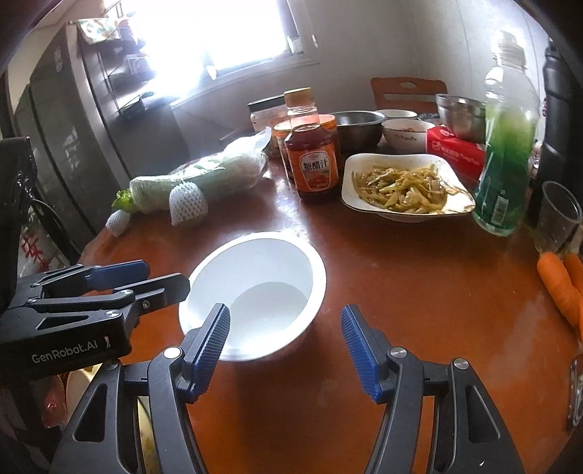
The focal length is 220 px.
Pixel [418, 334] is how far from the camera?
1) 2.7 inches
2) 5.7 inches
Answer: 2) 5.7 inches
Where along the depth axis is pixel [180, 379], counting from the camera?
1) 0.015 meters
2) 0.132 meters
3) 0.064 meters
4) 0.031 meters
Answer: 3) 0.064 meters
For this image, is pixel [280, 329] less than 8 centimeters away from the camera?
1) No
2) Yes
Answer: 1) No
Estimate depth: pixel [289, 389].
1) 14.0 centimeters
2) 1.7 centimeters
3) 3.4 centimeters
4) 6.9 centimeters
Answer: 1) 14.0 centimeters
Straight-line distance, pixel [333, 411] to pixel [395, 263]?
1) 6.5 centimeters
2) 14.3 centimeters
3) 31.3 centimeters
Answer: 2) 14.3 centimeters
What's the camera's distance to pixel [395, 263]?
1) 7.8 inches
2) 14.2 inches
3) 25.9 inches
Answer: 1) 7.8 inches
